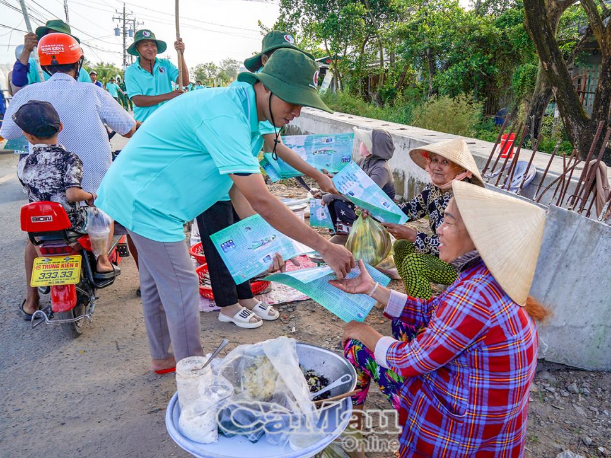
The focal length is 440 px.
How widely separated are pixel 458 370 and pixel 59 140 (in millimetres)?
3224

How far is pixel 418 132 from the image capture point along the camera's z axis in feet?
21.9

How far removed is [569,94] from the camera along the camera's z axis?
6.04 metres

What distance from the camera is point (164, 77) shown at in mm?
5091

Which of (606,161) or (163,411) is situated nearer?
(163,411)

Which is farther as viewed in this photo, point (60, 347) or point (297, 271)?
point (60, 347)

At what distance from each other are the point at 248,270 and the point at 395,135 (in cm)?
429

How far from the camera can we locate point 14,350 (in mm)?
3047

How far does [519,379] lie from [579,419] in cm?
133

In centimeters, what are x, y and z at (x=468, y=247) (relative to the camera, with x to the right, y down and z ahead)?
(60, 7, 161)

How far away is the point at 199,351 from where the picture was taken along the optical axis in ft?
8.18

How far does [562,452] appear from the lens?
7.32 feet

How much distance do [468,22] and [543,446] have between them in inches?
472

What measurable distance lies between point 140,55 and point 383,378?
14.7 ft

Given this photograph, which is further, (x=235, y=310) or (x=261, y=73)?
(x=235, y=310)

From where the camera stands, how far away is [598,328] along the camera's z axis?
102 inches

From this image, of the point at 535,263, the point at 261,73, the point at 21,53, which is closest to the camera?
the point at 535,263

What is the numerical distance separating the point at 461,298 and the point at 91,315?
285 cm

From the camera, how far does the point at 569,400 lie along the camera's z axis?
2.59 meters

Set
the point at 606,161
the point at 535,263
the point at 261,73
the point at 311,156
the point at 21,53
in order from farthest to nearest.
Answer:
1. the point at 606,161
2. the point at 21,53
3. the point at 311,156
4. the point at 261,73
5. the point at 535,263

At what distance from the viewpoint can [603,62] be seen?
6337 mm

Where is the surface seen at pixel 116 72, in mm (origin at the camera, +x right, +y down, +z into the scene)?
(-16510, -13657, 38727)

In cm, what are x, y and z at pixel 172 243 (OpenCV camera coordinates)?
(-67, 7, 222)
